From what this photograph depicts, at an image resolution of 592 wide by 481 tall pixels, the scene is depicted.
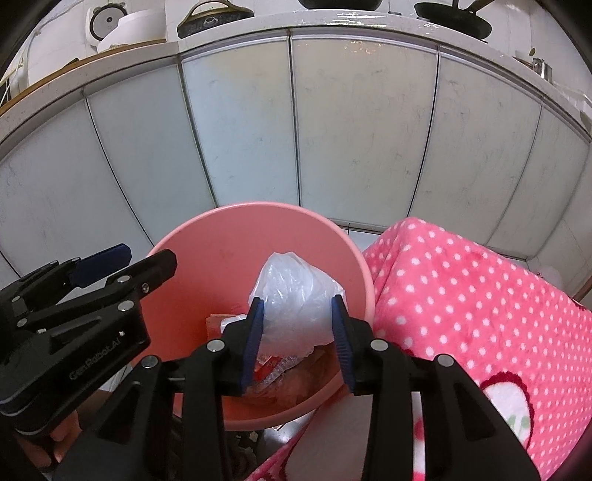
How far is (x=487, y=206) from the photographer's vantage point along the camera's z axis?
1.936ft

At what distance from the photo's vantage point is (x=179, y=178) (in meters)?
0.69

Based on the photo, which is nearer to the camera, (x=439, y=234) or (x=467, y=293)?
(x=467, y=293)

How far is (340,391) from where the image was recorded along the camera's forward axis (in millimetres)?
119

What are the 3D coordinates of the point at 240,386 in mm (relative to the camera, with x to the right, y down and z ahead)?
(-18, 47, 62)

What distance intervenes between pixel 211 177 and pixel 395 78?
0.74m

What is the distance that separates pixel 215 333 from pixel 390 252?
0.817ft

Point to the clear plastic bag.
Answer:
(292, 292)

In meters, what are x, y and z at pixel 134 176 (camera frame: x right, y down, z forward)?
(-0.452, -0.186, 0.496)

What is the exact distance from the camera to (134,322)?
64 millimetres

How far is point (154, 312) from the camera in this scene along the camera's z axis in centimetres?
19.3

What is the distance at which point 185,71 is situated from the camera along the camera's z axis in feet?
1.71

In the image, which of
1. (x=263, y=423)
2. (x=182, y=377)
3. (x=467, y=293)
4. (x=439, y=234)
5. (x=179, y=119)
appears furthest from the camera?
(x=179, y=119)

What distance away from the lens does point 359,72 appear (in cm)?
45.2

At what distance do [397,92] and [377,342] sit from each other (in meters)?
0.63

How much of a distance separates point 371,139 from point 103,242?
2.590 ft

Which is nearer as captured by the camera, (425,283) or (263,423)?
(263,423)

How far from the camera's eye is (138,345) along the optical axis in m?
0.06
